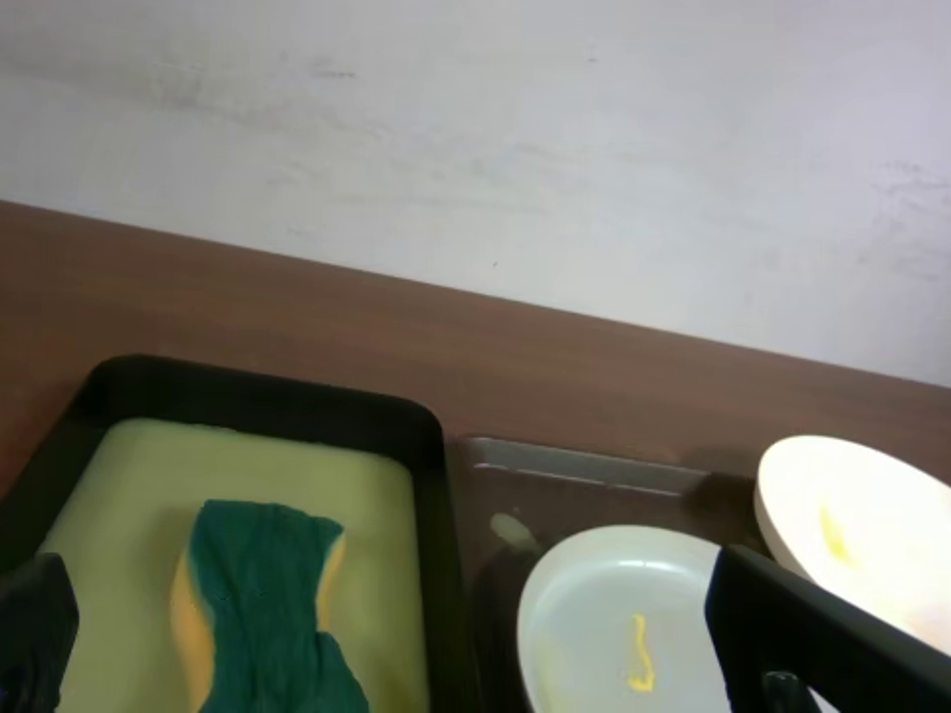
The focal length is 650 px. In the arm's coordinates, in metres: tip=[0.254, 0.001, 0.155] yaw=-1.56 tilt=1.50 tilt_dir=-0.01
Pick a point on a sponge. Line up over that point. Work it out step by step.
Sponge: pixel (264, 664)
Where the gripper would land: below the picture
Error right in the picture ≈ -0.015 m
Error up in the picture ≈ 0.077 m
Picture right, in the arm's axes = (cos(yaw), sin(yaw)) = (cos(-1.56), sin(-1.56)) = (0.011, -1.000)
Picture up, in the arm's axes = (-sin(yaw), cos(yaw)) = (1.000, 0.011)
Move = error right * picture right + error up * picture up = -0.015 * (0.011, -1.000) + 0.077 * (1.000, 0.011) = (0.077, 0.016) m
Goal = tip + move = (0.254, 0.001) + (0.077, 0.016) = (0.331, 0.017) m
Distance to move = sqrt(0.077^2 + 0.016^2) = 0.079 m
Lined up before moving (within 0.02 m)? 0.079 >= 0.02, so no
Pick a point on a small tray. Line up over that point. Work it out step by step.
Small tray: pixel (541, 492)
Where the gripper would land: below the picture
Error right in the picture ≈ 0.131 m
Error up in the picture ≈ 0.234 m
Picture right, in the arm's axes = (cos(yaw), sin(yaw)) = (cos(-1.56), sin(-1.56)) = (0.011, -1.000)
Picture up, in the arm's axes = (-sin(yaw), cos(yaw)) = (1.000, 0.011)
Move = error right * picture right + error up * picture up = 0.131 * (0.011, -1.000) + 0.234 * (1.000, 0.011) = (0.235, -0.128) m
Goal = tip + move = (0.254, 0.001) + (0.235, -0.128) = (0.489, -0.127) m
Distance to move = sqrt(0.235^2 + (-0.128)^2) = 0.268 m
Lined up before moving (within 0.02 m)? 0.268 >= 0.02, so no
